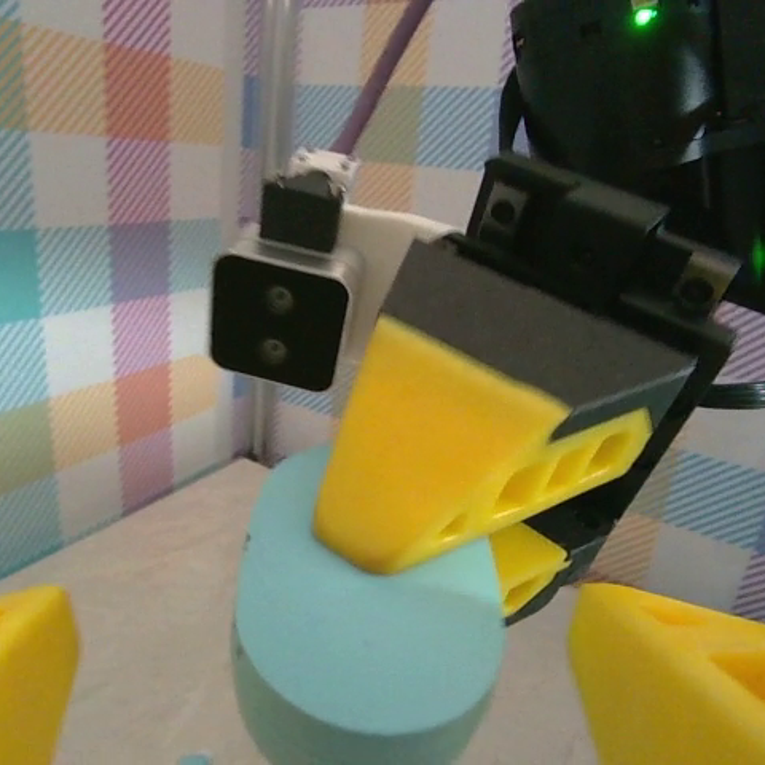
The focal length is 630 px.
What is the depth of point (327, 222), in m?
0.17
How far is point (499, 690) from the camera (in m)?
0.54
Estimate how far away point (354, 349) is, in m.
0.19
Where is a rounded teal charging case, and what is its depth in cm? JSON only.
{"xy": [364, 668], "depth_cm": 8.4}
